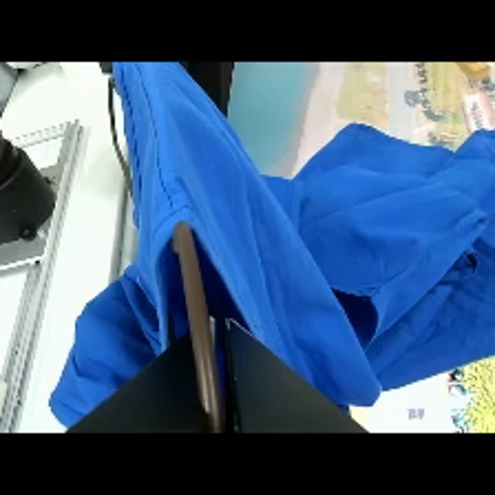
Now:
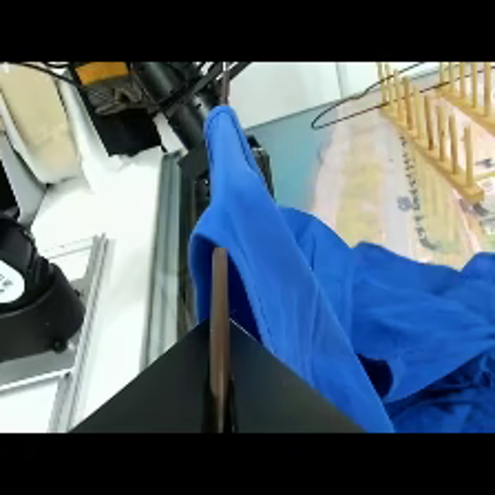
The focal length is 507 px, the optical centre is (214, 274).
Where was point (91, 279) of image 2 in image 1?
[63, 167]
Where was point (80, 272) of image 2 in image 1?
[52, 160]
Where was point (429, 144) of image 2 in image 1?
out of view
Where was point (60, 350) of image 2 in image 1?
[30, 238]
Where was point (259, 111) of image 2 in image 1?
out of view
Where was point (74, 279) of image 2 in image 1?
[44, 167]
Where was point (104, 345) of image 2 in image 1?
[77, 233]
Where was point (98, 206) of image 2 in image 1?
[72, 91]
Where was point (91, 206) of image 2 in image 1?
[65, 92]
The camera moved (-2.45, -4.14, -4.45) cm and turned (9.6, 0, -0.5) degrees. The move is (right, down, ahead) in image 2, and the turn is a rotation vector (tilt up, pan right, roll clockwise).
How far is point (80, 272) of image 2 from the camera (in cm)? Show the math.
Same point in image 1: (52, 160)
Lens distortion: small
Corrected for the turn = (52, 160) rotated by (-9.6, 0, 0.5) degrees = (56, 245)
Disparity in y = 245 - 272 = -27 px
Pixels from centre = 245 - 274 = -29 px
Depth = (focal length × move down - pixels from centre × move ahead) / disparity = (507 × (-4.14) - (-29) × (-4.45)) / (-27) = (-2098.98 - 129.05) / (-27) = -2228.03 / (-27) = 82.5 cm
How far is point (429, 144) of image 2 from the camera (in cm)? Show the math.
Same point in image 1: out of view, so can't triangulate
Depth ≈ 84.6 cm
